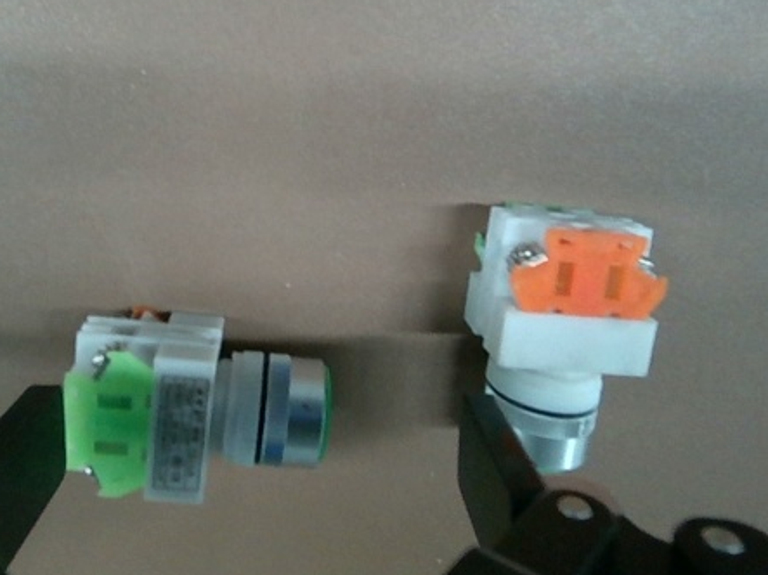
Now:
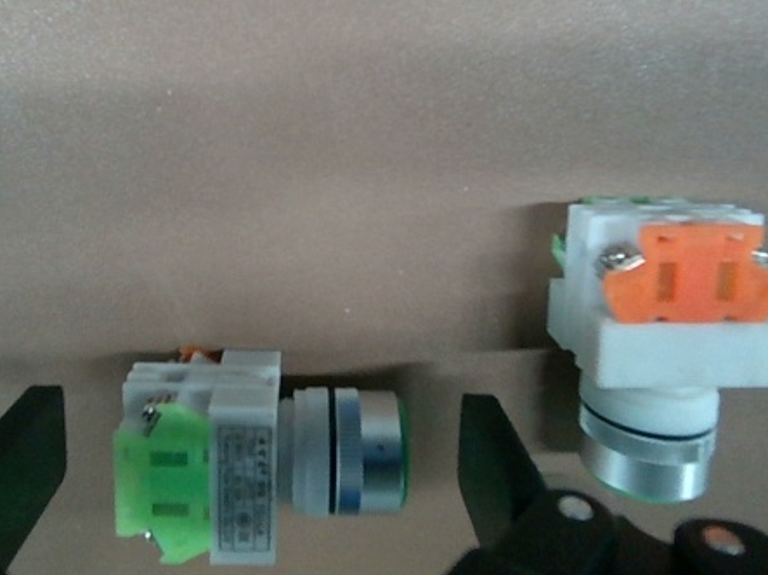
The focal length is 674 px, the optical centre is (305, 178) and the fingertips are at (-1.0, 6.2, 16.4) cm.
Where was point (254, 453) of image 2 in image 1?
[192, 402]
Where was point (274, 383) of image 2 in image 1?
[216, 343]
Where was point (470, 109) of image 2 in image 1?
[414, 115]
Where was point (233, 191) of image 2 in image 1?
[194, 167]
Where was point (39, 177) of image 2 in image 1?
[15, 138]
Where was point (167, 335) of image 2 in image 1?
[120, 294]
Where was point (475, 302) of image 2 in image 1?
[403, 287]
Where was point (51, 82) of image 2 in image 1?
[34, 51]
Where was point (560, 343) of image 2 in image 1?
[473, 329]
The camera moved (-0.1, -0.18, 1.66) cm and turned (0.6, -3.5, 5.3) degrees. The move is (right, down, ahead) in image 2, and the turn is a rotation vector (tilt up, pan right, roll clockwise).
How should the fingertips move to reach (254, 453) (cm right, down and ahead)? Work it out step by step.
In image 1: (192, 402)
Lens distortion: small
Corrected for the turn = (192, 402) rotated by (-0.6, 3.5, -5.3) degrees = (255, 416)
Shift in y = 416 − 453 = -37 px
Pixels from centre = 416 − 178 = 238 px
Depth = (focal length × move down − pixels from centre × move ahead) ÷ shift = (674 × (-0.18) − 238 × 1.66) ÷ (-37) = (-121.32 − 395.08) ÷ (-37) = -516.4 ÷ (-37) = 14.0 cm
Right of the camera = (x − centre x) × depth ÷ focal length = (254 − 305) × 14.0 ÷ 674 = -1.1 cm
Down from the camera = (y − centre y) × depth ÷ focal length = (453 − 178) × 14.0 ÷ 674 = 5.7 cm
From the fingertips = (right, down, depth) − fingertips = (-1.1, 5.7, 14.0) − (-1.0, 6.2, 16.4) = (-0.1, -0.5, -2.4) cm
Between the fingers? yes
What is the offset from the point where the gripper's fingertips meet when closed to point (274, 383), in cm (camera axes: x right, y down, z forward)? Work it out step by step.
In image 1: (216, 343)
Lens distortion: small
Corrected for the turn = (216, 343) rotated by (-0.6, 3.5, -5.3) degrees = (273, 355)
Shift in y = 355 − 383 = -28 px
Pixels from centre = 355 − 178 = 177 px
Depth = (focal length × move down − pixels from centre × move ahead) ÷ shift = (674 × (-0.18) − 177 × 1.66) ÷ (-28) = (-121.32 − 293.82) ÷ (-28) = -415.14 ÷ (-28) = 14.8 cm
Right of the camera = (x − centre x) × depth ÷ focal length = (274 − 305) × 14.8 ÷ 674 = -0.7 cm
Down from the camera = (y − centre y) × depth ÷ focal length = (383 − 178) × 14.8 ÷ 674 = 4.5 cm
From the fingertips = (right, down, depth) − fingertips = (-0.7, 4.5, 14.8) − (-1.0, 6.2, 16.4) = (0.3, -1.7, -1.6) cm
Between the fingers? no
